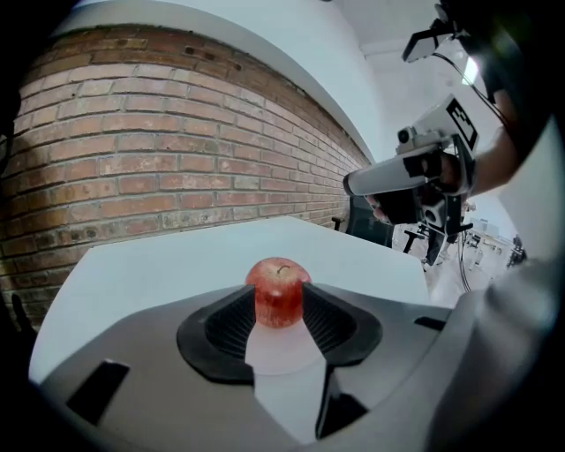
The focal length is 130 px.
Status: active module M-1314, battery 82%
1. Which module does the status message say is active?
The active module is M-1314.
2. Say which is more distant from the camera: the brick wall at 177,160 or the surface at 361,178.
The brick wall at 177,160
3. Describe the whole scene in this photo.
A gripper with two black ridged fingers is around a red apple at a white table. Behind the table is a brick wall, and on the right a person's hand holds another gray and black device. More equipment is visible in the background on the right.
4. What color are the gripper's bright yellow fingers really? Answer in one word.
Black
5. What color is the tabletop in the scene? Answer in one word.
White
